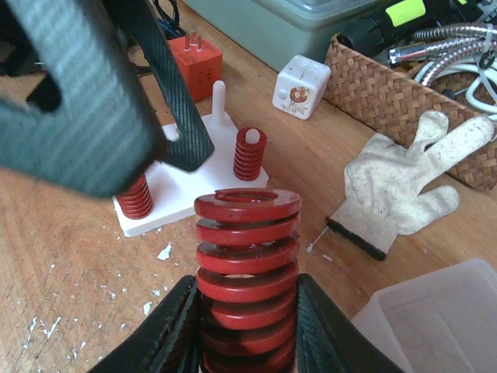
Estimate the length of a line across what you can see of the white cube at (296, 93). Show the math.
Real span ≈ 7.7 cm
Edge pixels: (289, 114), (310, 59)
Span in pixels = √((310 - 289)² + (114 - 59)²) = 59 px
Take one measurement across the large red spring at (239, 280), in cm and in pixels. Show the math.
Real span ≈ 2.6 cm
Edge pixels: (197, 280), (296, 280)
Span in pixels = 296 - 197 = 99 px
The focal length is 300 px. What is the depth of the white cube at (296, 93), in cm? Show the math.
Distance = focal length × real span / span in pixels = 300 × 7.7 / 59 = 39.2 cm
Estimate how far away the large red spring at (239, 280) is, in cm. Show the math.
Distance = focal length × real span / span in pixels = 300 × 2.6 / 99 = 7.9 cm
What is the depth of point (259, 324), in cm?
7.3
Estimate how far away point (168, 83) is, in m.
0.120
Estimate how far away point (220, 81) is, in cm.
32.4
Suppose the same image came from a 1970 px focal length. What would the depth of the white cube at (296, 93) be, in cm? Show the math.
Distance = focal length × real span / span in pixels = 1970 × 7.7 / 59 = 257.1 cm
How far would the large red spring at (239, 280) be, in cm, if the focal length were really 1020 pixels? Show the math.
Distance = focal length × real span / span in pixels = 1020 × 2.6 / 99 = 26.8 cm
